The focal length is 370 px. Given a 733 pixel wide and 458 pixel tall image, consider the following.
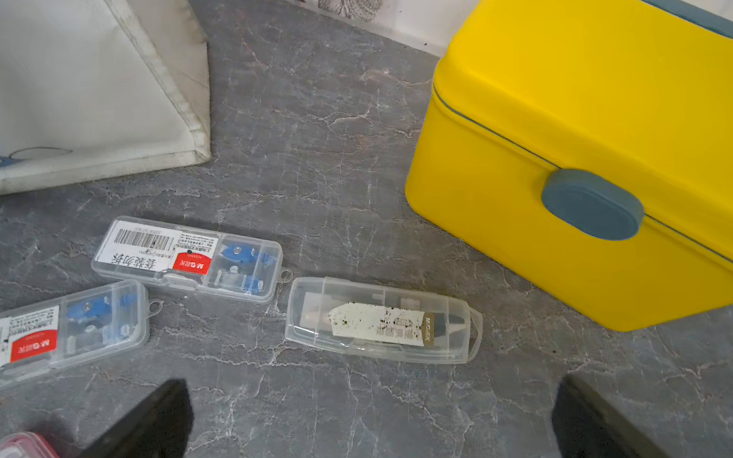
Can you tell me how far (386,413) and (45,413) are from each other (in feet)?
0.70

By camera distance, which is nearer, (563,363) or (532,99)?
(532,99)

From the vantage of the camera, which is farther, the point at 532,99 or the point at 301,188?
the point at 301,188

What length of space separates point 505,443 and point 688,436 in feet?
0.43

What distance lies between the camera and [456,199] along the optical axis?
0.851 feet

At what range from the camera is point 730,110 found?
18.7 cm

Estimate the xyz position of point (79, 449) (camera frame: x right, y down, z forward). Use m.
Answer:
(-0.171, 0.121, 0.229)

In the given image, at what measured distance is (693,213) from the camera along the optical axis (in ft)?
0.56

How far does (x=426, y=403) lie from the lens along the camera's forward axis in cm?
25.9

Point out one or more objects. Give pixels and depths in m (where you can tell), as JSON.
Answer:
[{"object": "grey table", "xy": [316, 132], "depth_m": 0.345}, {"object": "clear compass case", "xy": [382, 320]}]

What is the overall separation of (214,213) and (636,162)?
28.2 cm

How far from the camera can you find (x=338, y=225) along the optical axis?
1.010 ft

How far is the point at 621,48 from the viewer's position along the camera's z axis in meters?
0.20

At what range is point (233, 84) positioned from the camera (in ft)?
1.18

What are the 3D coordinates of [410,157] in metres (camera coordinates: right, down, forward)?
(0.043, -0.064, 0.344)

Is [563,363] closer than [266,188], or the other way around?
[563,363]

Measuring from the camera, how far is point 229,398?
24.8 cm

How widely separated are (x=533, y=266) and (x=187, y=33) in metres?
0.34
